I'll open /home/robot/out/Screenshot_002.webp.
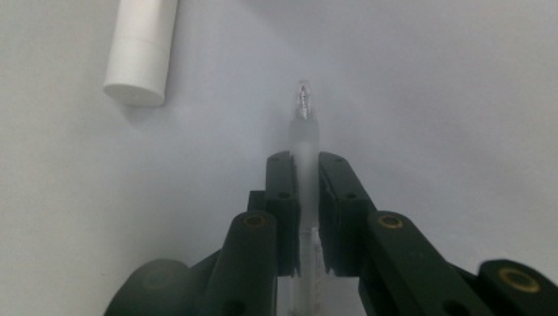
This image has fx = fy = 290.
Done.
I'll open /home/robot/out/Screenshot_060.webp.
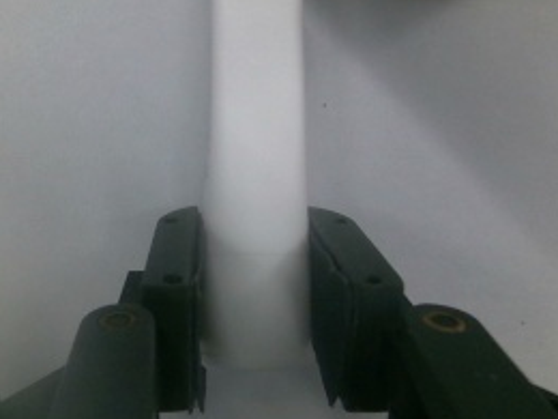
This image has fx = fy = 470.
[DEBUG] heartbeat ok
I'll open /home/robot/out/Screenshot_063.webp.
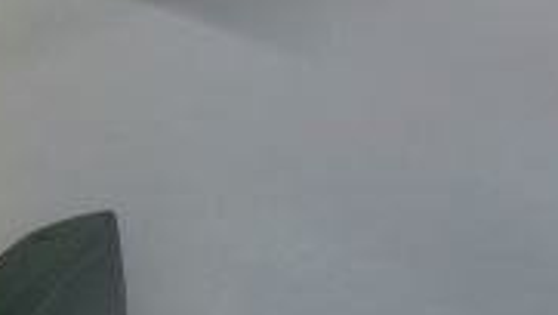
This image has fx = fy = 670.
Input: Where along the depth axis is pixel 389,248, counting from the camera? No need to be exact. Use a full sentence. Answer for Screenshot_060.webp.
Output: Seen from the camera, pixel 389,248 lies at a depth of 5 inches.
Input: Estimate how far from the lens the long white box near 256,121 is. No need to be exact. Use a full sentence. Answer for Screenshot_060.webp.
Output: In camera coordinates, the long white box near 256,121 has a depth of 3 inches.
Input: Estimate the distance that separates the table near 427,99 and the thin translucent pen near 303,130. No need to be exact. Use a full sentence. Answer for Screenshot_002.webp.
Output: distance from the table near 427,99 to the thin translucent pen near 303,130 is roughly 3 inches
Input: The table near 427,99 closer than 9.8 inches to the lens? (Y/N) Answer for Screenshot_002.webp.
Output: Y
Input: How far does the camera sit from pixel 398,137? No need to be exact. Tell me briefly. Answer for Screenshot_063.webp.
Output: Pixel 398,137 sits 8 inches from the camera.
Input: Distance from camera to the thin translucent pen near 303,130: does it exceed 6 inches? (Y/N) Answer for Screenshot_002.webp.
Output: N
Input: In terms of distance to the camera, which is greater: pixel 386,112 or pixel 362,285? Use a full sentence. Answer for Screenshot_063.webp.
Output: Looking at pixel 386,112 and pixel 362,285, the one further back is pixel 386,112.
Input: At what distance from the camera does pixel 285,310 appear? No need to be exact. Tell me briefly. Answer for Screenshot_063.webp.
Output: The scene depth at pixel 285,310 is 6 inches.
